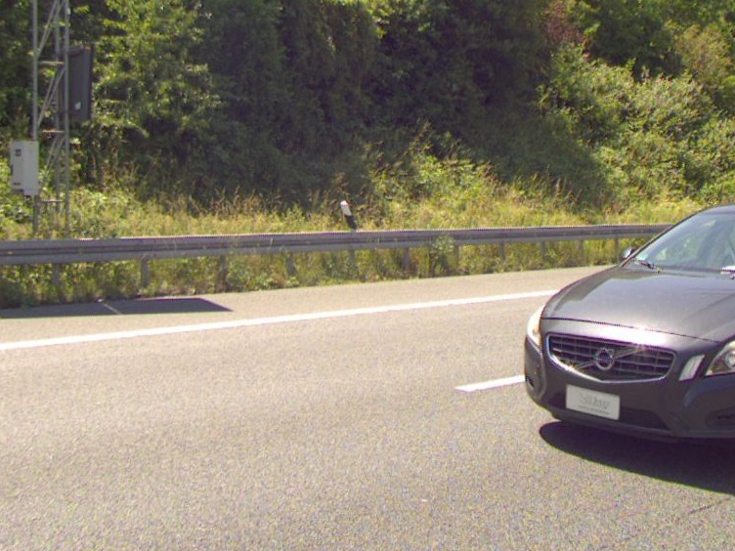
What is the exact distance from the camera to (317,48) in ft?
75.0

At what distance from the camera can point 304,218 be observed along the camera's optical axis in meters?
16.5

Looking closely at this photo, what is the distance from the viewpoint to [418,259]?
695 inches

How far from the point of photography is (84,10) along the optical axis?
20495 millimetres

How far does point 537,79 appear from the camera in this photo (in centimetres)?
3375

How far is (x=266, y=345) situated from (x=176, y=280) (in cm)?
524

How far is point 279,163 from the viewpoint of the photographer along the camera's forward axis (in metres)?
20.2

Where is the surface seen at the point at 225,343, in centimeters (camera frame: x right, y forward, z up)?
(-135, 920, -61)

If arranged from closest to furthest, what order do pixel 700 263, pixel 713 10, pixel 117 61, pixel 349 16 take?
pixel 700 263, pixel 117 61, pixel 349 16, pixel 713 10

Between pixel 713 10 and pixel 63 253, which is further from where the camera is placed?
pixel 713 10

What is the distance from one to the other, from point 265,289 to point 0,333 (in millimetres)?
5065

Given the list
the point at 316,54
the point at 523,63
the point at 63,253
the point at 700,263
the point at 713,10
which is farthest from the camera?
the point at 713,10

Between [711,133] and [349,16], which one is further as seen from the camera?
[711,133]

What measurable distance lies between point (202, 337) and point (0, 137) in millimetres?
9163

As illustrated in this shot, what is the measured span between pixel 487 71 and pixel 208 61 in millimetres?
10941

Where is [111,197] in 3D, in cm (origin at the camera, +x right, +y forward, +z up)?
(-444, 1664, 129)

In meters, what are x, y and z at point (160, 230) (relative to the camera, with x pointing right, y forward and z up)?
(-3.19, 14.85, 0.67)

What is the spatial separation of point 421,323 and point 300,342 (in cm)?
186

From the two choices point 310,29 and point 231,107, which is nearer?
point 231,107

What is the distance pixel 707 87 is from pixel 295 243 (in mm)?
26686

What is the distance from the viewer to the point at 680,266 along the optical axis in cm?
635

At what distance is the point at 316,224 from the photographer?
16483mm

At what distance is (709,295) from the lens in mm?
5455
